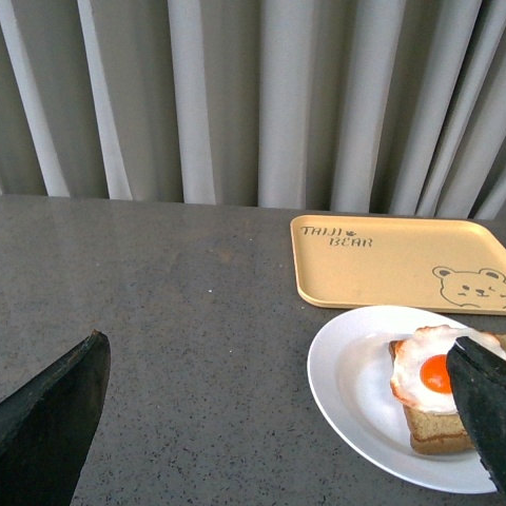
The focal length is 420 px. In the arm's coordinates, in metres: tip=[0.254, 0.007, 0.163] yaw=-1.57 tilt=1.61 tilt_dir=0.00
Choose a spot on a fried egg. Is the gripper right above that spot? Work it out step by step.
Fried egg: pixel (433, 369)
Where the gripper would land: below the image
Gap right in the image ≈ 0.169 m
Gap up in the image ≈ 0.198 m
Image right, in the arm's axes = (cos(yaw), sin(yaw)) = (cos(-1.57), sin(-1.57)) = (0.001, -1.000)
Image up, in the arm's axes = (-sin(yaw), cos(yaw)) = (1.000, 0.001)
Move = gap right * image right + gap up * image up = 0.169 * (0.001, -1.000) + 0.198 * (1.000, 0.001) = (0.198, -0.169) m
New position = tip + move = (0.254, 0.007) + (0.198, -0.169) = (0.452, -0.162) m
Length of the move = sqrt(0.198^2 + (-0.169)^2) = 0.260 m
Lined up (within 0.02 m)? 0.260 >= 0.02, so no
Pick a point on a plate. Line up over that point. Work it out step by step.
Plate: pixel (355, 369)
Where the gripper would land: below the image
Gap right in the image ≈ 0.114 m
Gap up in the image ≈ 0.232 m
Image right, in the arm's axes = (cos(yaw), sin(yaw)) = (cos(-1.57), sin(-1.57)) = (0.001, -1.000)
Image up, in the arm's axes = (-sin(yaw), cos(yaw)) = (1.000, 0.001)
Move = gap right * image right + gap up * image up = 0.114 * (0.001, -1.000) + 0.232 * (1.000, 0.001) = (0.232, -0.114) m
New position = tip + move = (0.254, 0.007) + (0.232, -0.114) = (0.486, -0.107) m
Length of the move = sqrt(0.232^2 + (-0.114)^2) = 0.258 m
Lined up before moving (within 0.02 m)? 0.258 >= 0.02, so no
